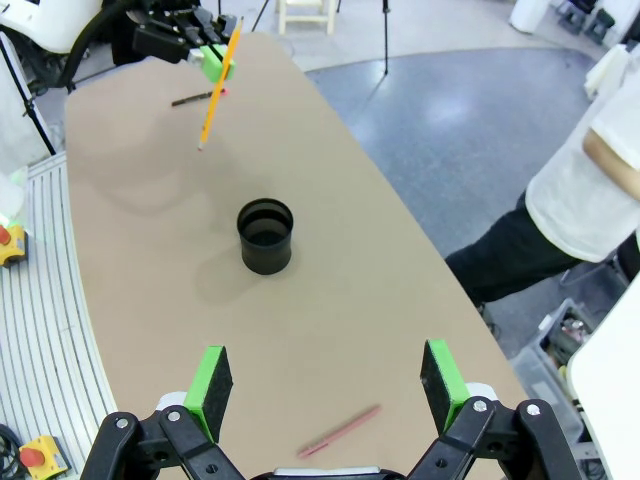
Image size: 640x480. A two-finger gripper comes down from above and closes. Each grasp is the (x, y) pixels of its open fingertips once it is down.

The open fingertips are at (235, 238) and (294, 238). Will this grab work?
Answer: Yes

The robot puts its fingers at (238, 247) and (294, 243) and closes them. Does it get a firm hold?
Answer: Yes

